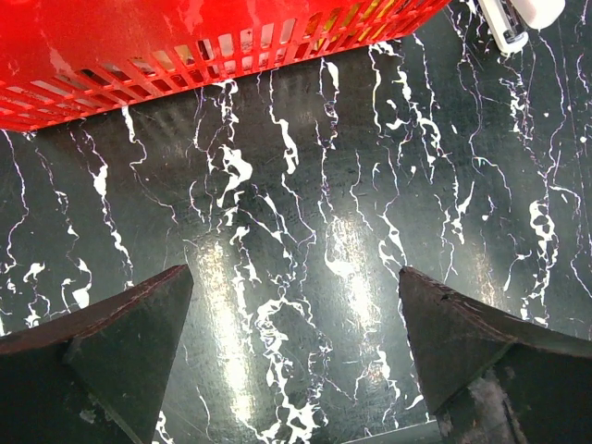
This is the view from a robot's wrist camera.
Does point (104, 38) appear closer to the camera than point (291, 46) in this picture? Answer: Yes.
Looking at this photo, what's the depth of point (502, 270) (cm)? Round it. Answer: I'd estimate 37 centimeters.
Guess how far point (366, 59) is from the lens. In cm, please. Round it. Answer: 35 centimeters or so.
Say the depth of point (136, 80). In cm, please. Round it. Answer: 26 centimeters from the camera.
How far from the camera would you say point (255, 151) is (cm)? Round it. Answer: I'd estimate 34 centimeters.
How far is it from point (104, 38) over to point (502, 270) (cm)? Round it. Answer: Close to 39 centimeters.
